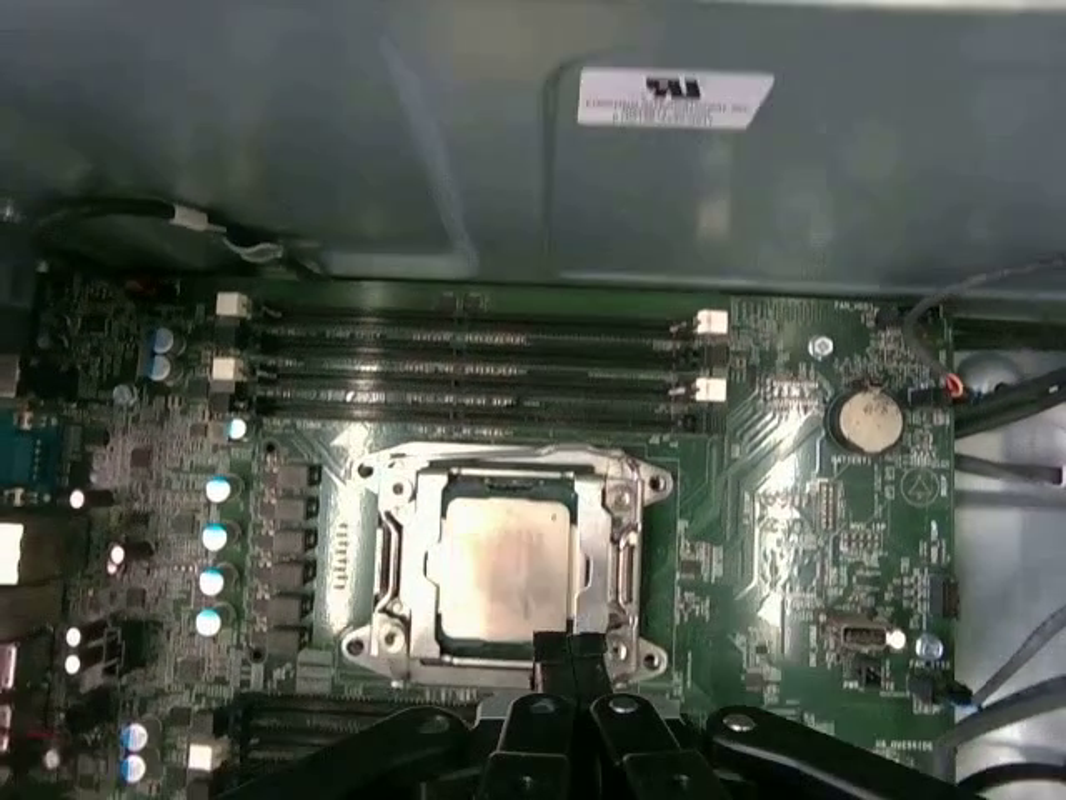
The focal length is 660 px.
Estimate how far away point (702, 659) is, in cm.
20.8
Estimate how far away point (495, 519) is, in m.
0.204
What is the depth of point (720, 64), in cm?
9.8
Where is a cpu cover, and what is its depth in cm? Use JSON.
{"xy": [392, 550], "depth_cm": 20.7}
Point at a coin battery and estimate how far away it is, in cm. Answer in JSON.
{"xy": [866, 419], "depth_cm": 20.7}
